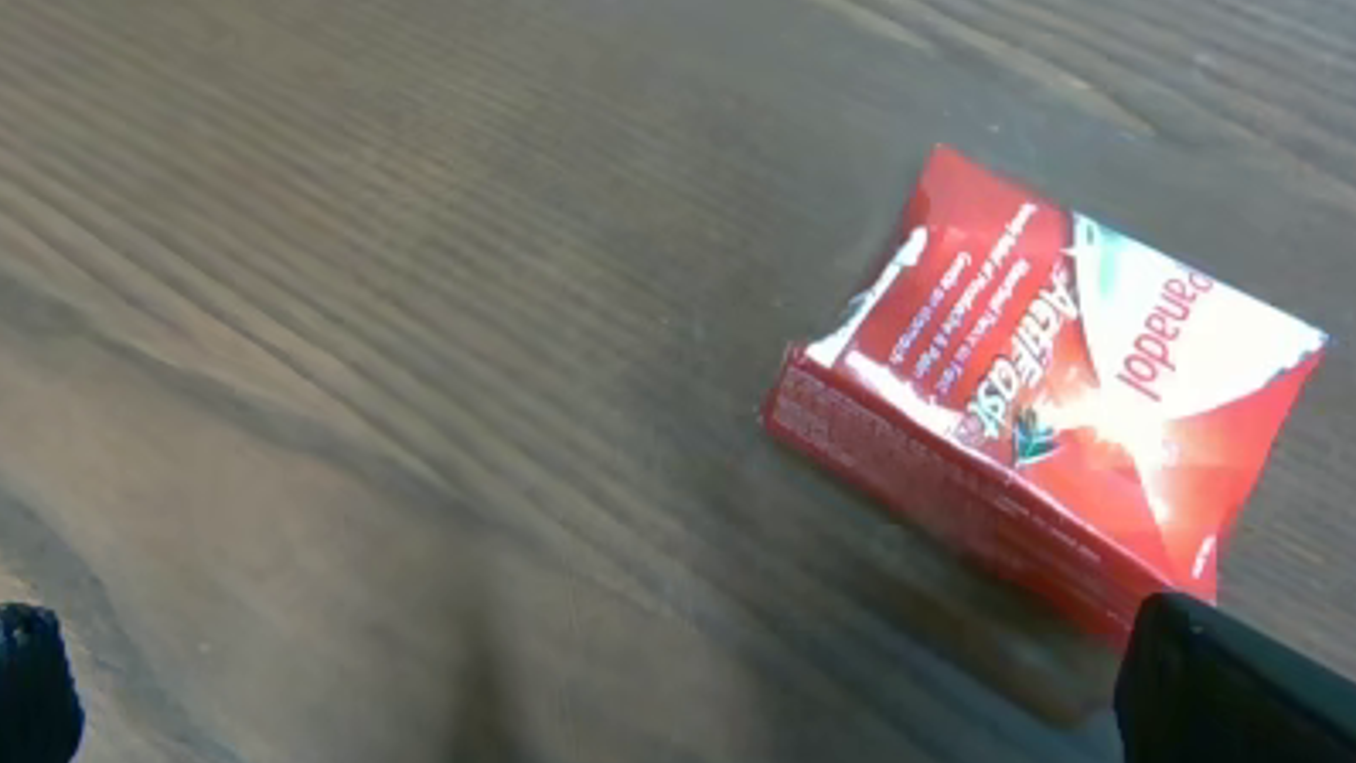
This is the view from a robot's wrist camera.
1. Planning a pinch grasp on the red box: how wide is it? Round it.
8 cm.
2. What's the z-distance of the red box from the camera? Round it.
20 cm.
